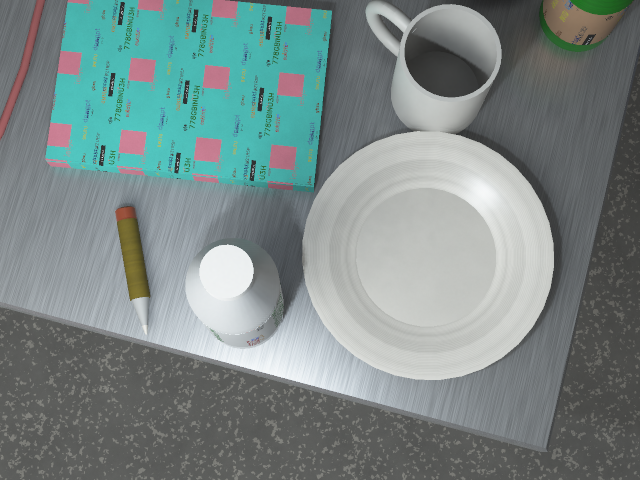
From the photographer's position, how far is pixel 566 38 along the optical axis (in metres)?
0.87

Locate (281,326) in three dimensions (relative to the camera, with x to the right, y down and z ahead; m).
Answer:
(-0.027, 0.060, 0.852)

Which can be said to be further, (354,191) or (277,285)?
(354,191)

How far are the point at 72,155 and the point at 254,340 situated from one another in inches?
7.29

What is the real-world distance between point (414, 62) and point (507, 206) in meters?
0.12

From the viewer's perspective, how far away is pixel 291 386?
5.175 ft

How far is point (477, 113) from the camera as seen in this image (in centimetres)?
86.8

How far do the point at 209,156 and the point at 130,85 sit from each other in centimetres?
7.6

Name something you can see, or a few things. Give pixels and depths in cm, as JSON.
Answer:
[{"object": "book", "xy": [191, 91], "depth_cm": 86.1}, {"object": "mug", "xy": [438, 63], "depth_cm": 88.1}]

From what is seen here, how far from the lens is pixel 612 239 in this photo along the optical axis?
5.293ft

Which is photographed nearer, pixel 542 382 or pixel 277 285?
pixel 277 285

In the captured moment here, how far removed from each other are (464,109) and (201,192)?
195 mm

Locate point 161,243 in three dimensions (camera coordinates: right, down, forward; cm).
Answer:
(-11.1, 0.2, 86.1)

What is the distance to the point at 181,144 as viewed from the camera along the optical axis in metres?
0.85

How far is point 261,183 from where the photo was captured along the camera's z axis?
85.6cm

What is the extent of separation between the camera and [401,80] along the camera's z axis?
81.0cm

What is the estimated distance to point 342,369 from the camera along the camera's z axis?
0.85m
